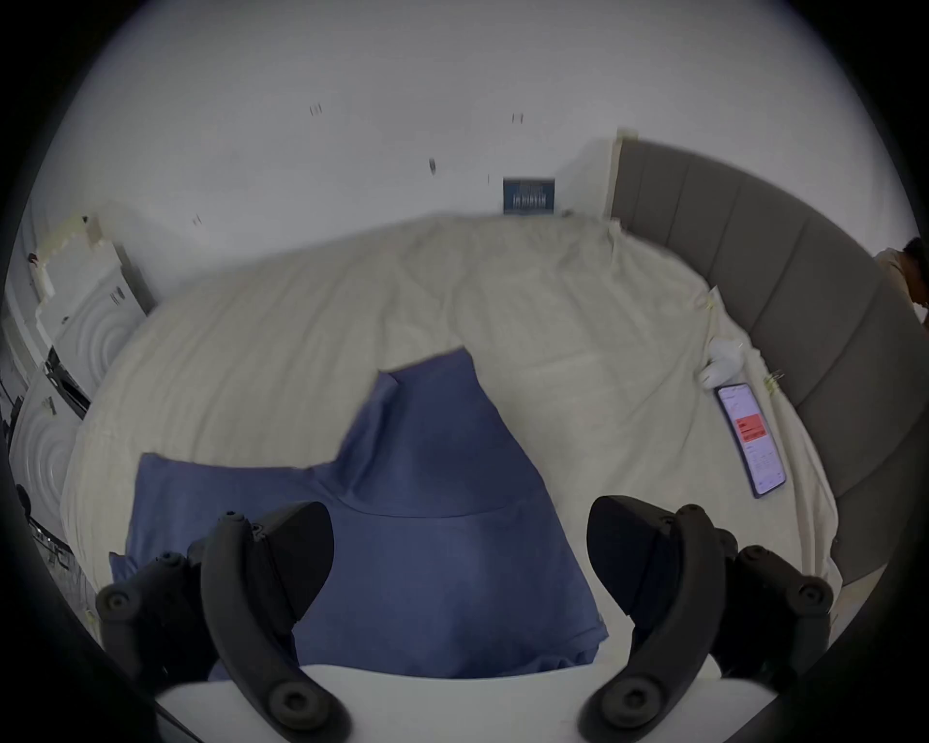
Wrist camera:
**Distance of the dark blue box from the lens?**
30.7 inches

